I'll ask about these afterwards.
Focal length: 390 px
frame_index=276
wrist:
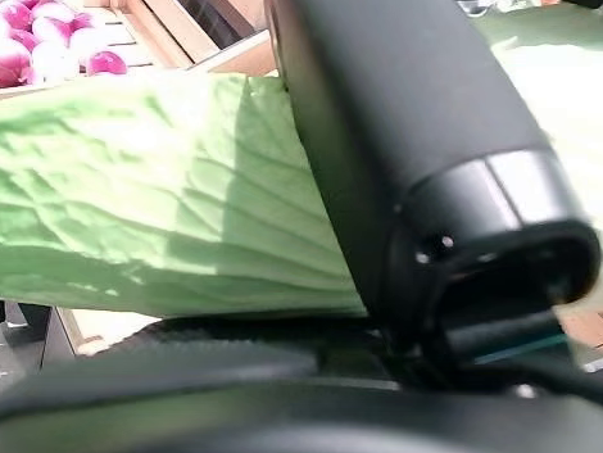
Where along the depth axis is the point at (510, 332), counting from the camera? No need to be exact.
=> approximately 5 cm
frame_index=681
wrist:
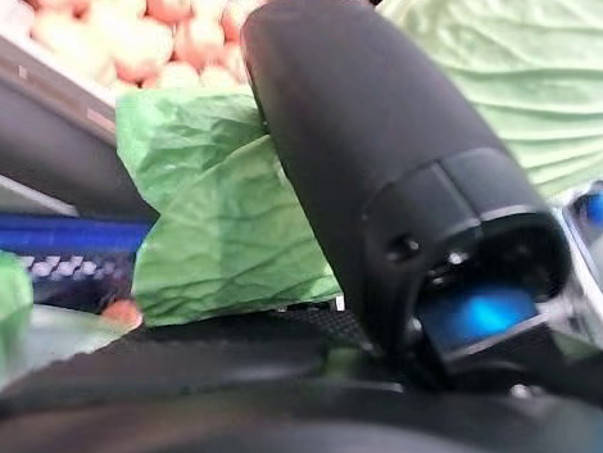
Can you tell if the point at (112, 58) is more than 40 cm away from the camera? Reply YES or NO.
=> NO
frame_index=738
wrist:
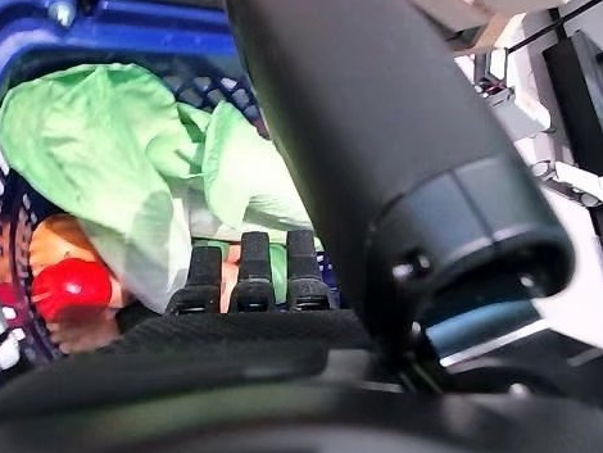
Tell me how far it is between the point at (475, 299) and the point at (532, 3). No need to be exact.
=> approximately 39 cm
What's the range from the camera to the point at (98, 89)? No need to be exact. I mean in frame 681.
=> approximately 30 cm
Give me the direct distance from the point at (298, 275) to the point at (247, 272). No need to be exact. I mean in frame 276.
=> approximately 1 cm
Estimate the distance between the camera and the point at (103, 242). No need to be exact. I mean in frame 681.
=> approximately 44 cm
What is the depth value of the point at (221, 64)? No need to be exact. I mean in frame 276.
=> approximately 42 cm
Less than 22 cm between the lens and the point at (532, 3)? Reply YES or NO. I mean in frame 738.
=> NO
